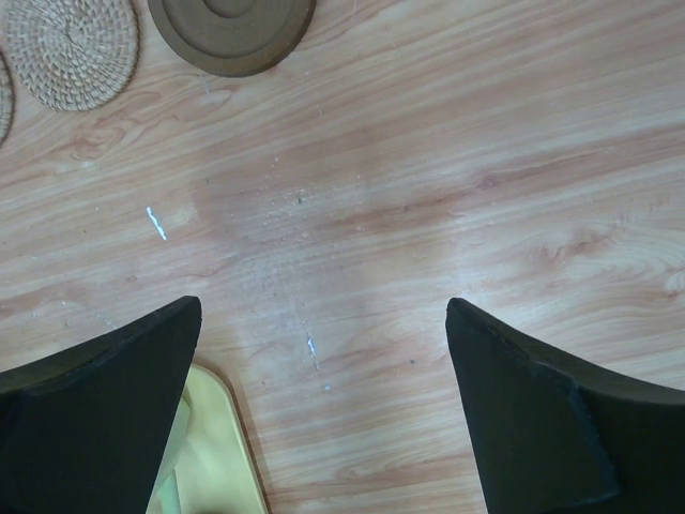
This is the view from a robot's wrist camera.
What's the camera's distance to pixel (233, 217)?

~29.0 cm.

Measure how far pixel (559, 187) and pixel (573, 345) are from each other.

~10.4 cm.

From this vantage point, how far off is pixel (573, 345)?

~27.3 cm.

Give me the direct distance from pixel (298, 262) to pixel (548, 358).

~21.4 cm.

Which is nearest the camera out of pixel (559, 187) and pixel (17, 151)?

Pixel (559, 187).

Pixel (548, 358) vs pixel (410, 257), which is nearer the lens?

Pixel (548, 358).

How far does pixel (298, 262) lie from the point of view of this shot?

~28.9 cm.

